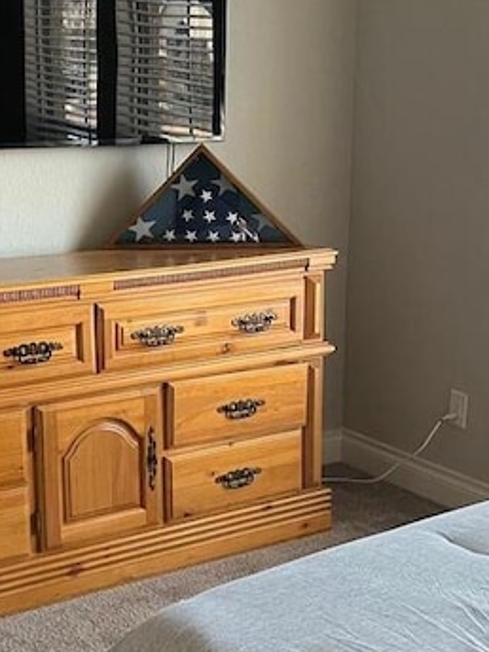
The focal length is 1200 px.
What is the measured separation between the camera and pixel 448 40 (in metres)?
3.72

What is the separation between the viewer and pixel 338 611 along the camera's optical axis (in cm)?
152

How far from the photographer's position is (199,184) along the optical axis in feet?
11.7

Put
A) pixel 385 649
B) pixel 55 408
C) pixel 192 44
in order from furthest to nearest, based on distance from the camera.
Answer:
1. pixel 192 44
2. pixel 55 408
3. pixel 385 649

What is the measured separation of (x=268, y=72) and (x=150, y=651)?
8.93 feet

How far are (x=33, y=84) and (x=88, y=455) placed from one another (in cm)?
104

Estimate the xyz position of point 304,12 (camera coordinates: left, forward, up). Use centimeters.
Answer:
(-19, 395, 101)

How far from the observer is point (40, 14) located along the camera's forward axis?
10.9 feet

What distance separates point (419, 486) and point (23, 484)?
58.4 inches

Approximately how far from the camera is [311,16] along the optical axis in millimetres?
3970

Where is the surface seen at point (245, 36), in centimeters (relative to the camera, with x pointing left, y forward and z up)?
(0, 383, 91)

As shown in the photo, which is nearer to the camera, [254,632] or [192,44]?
[254,632]

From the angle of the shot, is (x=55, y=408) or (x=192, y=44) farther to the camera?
(x=192, y=44)

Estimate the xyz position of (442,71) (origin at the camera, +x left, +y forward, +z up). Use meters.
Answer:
(-0.61, 3.75, 0.78)

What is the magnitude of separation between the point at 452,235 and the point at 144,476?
1.26 meters

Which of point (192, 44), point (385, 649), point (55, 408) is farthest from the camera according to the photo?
point (192, 44)

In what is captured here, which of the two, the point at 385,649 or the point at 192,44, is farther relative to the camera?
the point at 192,44

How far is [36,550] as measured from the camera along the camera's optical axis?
3115mm

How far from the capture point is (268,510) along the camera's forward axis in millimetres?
3556

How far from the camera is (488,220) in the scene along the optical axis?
366 cm

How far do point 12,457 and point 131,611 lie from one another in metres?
0.51

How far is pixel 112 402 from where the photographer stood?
318cm

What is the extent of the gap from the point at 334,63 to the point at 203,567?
175cm
